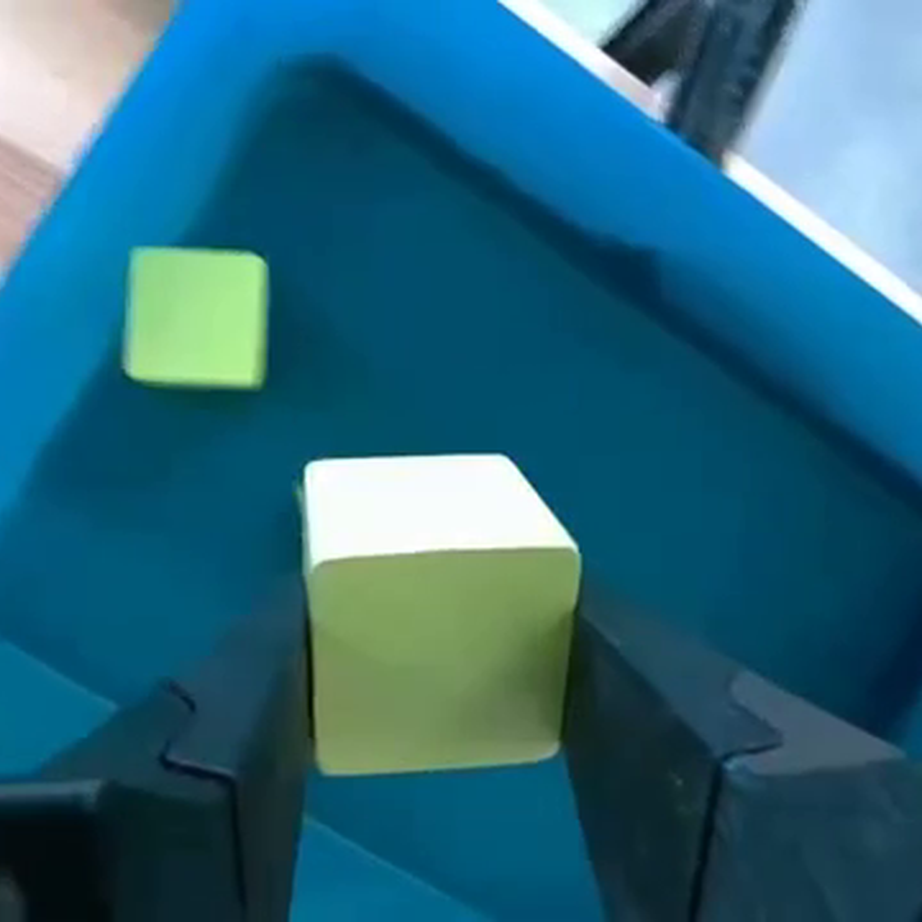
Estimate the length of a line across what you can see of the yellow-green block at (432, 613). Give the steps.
Actual size ≈ 2.9 cm
Edge pixels: (310, 618), (573, 608)
Apparent size = sqrt((573 - 310)^2 + (618 - 608)^2) = 263 px
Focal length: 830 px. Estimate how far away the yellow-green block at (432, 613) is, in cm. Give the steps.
Distance from the camera = focal length * actual size / apparent size = 830 * 2.9 / 263 = 9.2 cm
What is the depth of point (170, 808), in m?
0.05
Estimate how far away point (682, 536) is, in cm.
23.8
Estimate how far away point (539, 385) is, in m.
0.23
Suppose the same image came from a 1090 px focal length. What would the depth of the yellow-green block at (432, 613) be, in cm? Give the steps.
Distance from the camera = focal length * actual size / apparent size = 1090 * 2.9 / 263 = 12.0 cm
